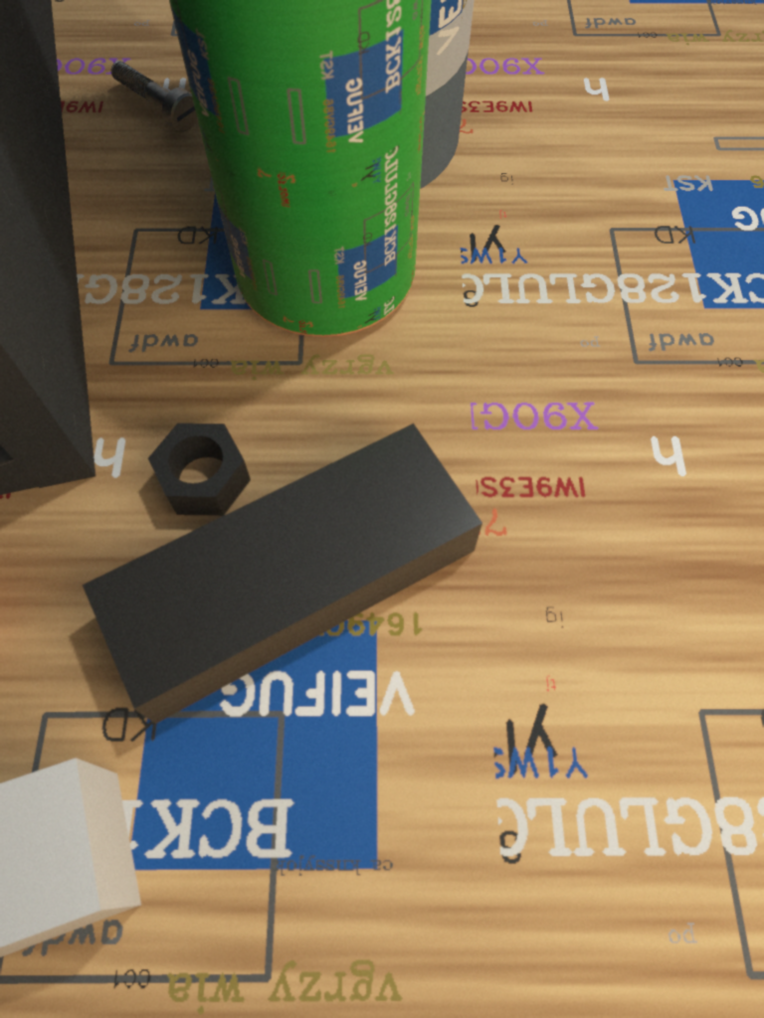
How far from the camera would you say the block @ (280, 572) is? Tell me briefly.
Depth: 206 mm.

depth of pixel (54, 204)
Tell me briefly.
Looks like 268 mm.

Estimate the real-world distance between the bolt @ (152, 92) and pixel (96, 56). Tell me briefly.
Approximately 53 mm.

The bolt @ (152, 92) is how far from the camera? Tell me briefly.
Looks like 309 mm.

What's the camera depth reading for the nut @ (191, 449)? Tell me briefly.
Roughly 240 mm from the viewpoint.

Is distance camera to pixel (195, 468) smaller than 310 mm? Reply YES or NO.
YES.

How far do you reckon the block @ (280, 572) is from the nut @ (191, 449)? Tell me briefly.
I get 59 mm.

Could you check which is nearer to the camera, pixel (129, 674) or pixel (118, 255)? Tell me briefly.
pixel (129, 674)

